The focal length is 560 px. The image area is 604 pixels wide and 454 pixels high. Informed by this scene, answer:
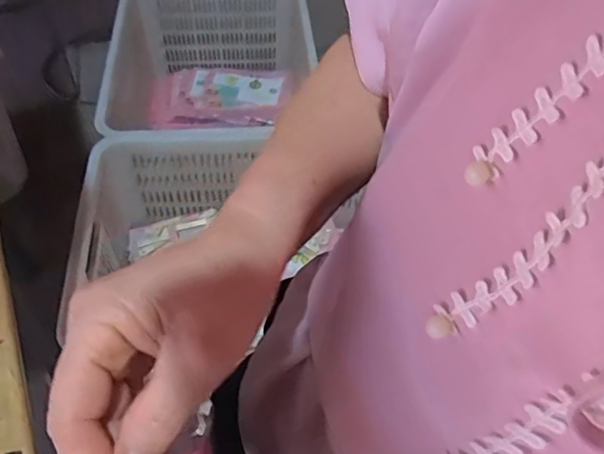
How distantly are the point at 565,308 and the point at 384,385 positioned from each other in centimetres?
11.0

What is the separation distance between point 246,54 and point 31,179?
0.66 meters

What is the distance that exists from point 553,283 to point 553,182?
0.119ft

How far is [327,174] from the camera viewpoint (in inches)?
12.18

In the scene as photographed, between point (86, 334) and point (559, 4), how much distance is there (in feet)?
0.68

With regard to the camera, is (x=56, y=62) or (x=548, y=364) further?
(x=56, y=62)

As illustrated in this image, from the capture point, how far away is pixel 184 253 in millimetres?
237

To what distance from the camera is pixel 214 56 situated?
153.6 centimetres

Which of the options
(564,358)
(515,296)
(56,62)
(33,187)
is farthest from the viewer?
(56,62)

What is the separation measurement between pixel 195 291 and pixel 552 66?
156 mm

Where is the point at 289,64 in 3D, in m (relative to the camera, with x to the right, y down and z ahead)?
(-0.035, -0.468, 1.604)

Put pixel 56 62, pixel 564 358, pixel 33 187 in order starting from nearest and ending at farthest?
1. pixel 564 358
2. pixel 33 187
3. pixel 56 62

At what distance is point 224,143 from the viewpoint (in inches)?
40.03

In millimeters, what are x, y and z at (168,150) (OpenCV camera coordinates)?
(-242, -138, 1007)

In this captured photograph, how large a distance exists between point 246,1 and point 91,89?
1.621 ft

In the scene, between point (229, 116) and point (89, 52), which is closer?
point (229, 116)

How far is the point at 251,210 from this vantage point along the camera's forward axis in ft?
0.86

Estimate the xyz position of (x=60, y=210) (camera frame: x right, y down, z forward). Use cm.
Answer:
(-60.3, -4.0, 138.7)

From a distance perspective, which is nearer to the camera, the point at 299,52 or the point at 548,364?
the point at 548,364

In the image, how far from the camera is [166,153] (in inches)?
39.88

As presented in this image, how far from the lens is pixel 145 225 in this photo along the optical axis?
3.633 feet

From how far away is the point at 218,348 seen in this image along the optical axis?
0.725ft

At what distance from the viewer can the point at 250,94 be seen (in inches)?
58.77
